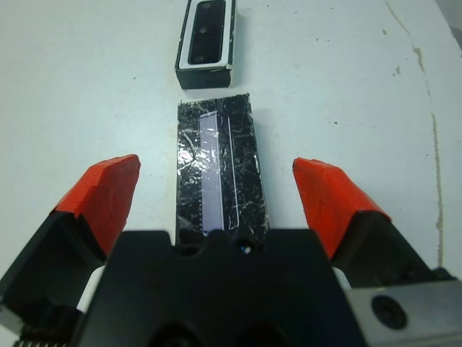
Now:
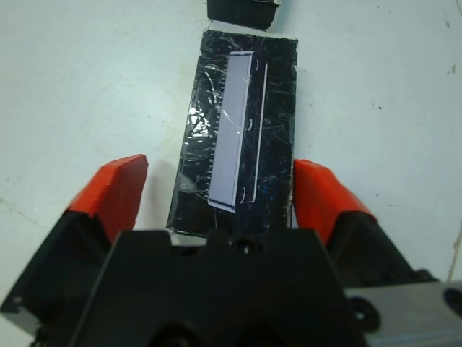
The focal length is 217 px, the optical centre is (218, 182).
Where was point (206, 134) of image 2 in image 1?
[192, 181]
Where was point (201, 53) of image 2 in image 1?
[178, 122]
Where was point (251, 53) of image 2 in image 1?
[215, 112]
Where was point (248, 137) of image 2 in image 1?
[225, 176]
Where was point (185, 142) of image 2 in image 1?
[178, 190]
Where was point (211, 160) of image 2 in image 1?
[200, 200]
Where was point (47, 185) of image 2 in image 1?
hidden
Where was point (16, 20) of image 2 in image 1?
[40, 125]
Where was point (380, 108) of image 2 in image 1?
[336, 123]
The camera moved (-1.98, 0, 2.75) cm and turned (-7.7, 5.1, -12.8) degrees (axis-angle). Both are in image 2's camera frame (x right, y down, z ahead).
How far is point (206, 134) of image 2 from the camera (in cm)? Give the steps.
Same point in image 1: (192, 181)
Lens distortion: small
Without the rotation = (192, 181) rotated by (7.7, -5.1, 12.8) degrees = (176, 144)
Shift in x = 176 - 206 = -30 px
Pixels from centre = 176 - 218 = -42 px
Depth = (focal length * move right - pixels from centre * move ahead) / shift = (217 * (-1.98) - (-42) * 2.75) / (-30) = (-429.66 - (-115.5)) / (-30) = -314.16 / (-30) = 10.5 cm
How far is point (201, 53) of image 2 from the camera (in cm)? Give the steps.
Same point in image 1: (178, 122)
Lens distortion: small
Without the rotation = (178, 122) rotated by (7.7, -5.1, 12.8) degrees = (174, 78)
Shift in x = 174 - 201 = -27 px
Pixels from centre = 174 - 218 = -44 px
Depth = (focal length * move right - pixels from centre * move ahead) / shift = (217 * (-1.98) - (-44) * 2.75) / (-27) = (-429.66 - (-121)) / (-27) = -308.66 / (-27) = 11.4 cm
